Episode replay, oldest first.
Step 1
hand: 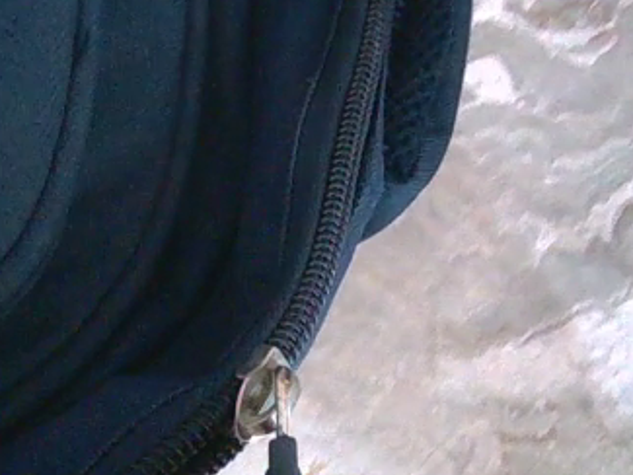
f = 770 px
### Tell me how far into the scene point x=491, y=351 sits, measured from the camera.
I'd say 29.2cm.

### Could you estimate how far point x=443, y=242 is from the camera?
Estimated at 28.2cm.

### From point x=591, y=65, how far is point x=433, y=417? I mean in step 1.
Just about 18.7cm.

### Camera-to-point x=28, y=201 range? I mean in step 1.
Around 14.3cm.

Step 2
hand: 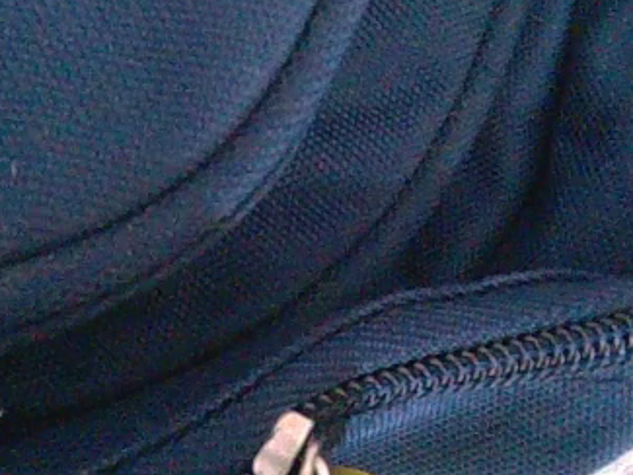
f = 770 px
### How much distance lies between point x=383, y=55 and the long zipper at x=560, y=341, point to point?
Approximately 3.6cm.

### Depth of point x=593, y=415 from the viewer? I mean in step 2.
Around 9.0cm.

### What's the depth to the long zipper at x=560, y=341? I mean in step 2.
8.0cm from the camera.

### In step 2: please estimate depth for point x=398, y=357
That's 7.7cm.

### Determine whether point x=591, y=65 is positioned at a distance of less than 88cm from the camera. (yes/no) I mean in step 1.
Yes.

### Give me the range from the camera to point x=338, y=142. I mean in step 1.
14.6cm.

